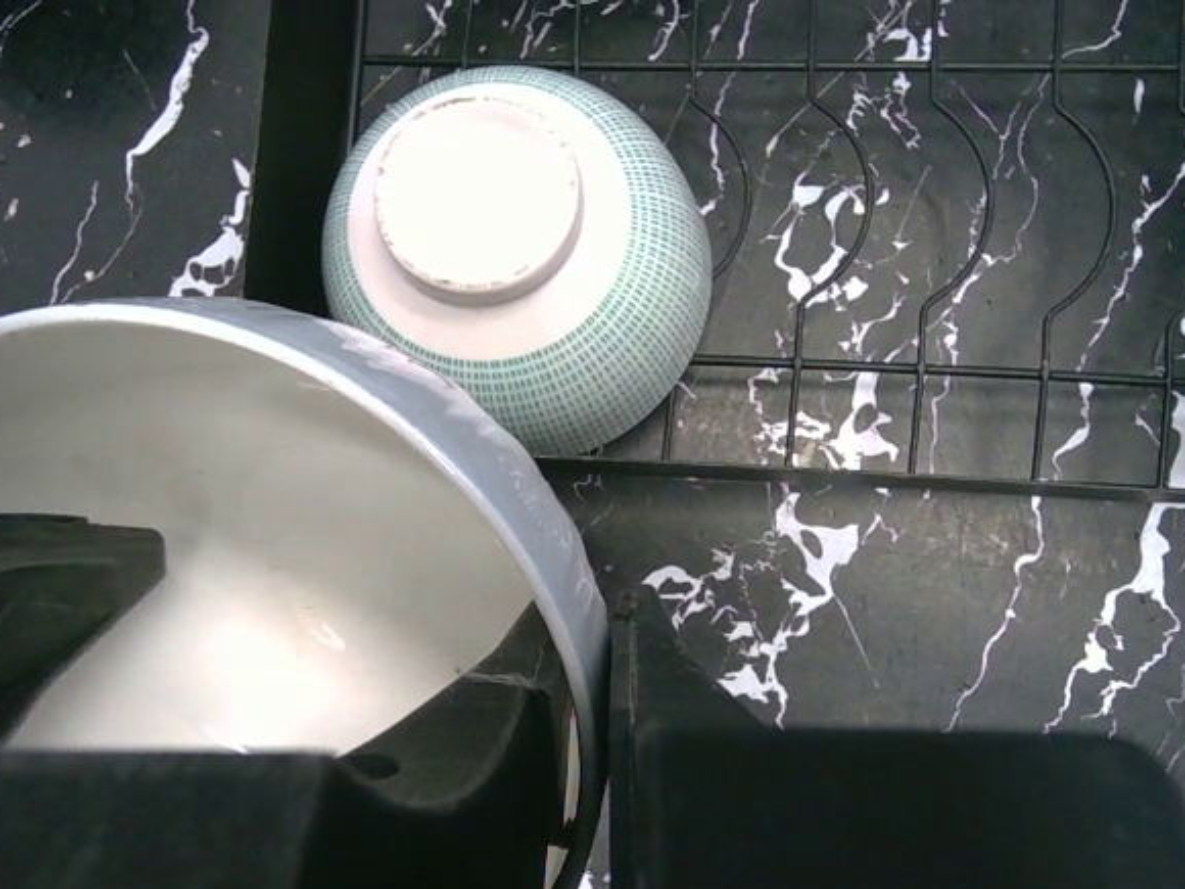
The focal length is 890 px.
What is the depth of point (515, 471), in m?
0.118
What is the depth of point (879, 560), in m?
0.278
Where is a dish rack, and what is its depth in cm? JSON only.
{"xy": [1069, 209], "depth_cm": 27.7}
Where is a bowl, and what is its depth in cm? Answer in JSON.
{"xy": [515, 250], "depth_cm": 20.4}
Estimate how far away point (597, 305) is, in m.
0.217
